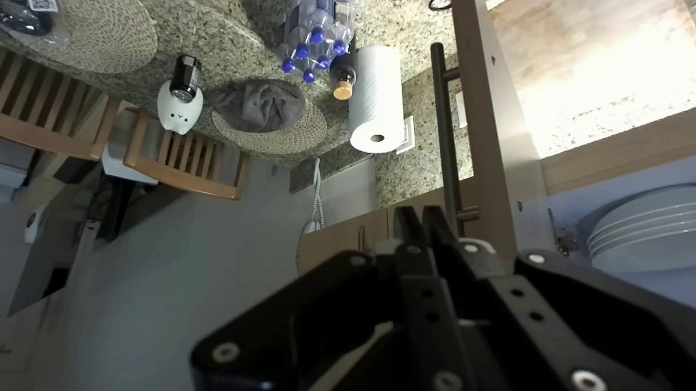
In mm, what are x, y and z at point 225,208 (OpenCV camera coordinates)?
(-625, 61, 2006)

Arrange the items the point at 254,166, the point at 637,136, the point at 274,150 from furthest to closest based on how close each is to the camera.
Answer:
the point at 254,166 > the point at 274,150 > the point at 637,136

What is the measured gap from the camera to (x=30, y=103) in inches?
57.76

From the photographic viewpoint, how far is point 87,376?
2705 mm

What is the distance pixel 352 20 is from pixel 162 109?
563 millimetres

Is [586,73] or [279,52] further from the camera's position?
[279,52]

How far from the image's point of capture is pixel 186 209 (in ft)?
7.751

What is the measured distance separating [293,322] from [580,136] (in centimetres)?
93.0

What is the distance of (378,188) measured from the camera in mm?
1226

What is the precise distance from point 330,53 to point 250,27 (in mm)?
210

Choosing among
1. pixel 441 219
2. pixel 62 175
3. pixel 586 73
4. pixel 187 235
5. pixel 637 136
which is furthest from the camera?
pixel 62 175

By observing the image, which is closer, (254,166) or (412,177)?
(412,177)

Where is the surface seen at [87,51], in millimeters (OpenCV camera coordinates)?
(-660, -364, 1005)

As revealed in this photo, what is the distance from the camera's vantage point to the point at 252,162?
75.55 inches

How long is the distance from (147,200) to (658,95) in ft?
9.828

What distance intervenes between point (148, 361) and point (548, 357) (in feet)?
8.119

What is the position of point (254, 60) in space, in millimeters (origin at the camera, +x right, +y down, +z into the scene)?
(-253, -359, 1051)

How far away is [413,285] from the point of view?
10.0cm

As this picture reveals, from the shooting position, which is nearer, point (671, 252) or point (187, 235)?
point (671, 252)

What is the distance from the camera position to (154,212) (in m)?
2.739

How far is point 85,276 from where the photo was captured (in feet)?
11.466

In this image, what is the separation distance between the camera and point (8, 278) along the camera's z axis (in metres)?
2.998

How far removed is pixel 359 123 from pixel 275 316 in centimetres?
100.6
